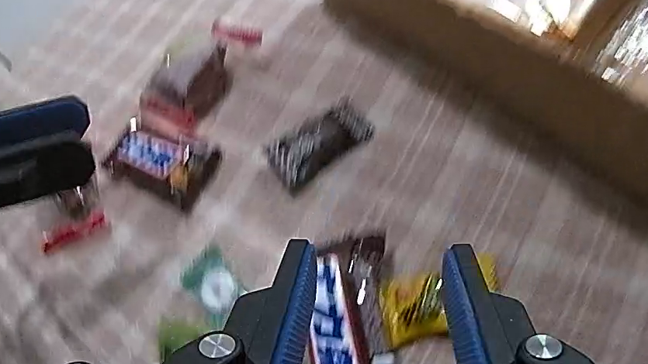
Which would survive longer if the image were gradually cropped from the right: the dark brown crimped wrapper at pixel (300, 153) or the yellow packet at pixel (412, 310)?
the dark brown crimped wrapper

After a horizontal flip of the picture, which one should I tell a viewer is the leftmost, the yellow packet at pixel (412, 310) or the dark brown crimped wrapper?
the yellow packet

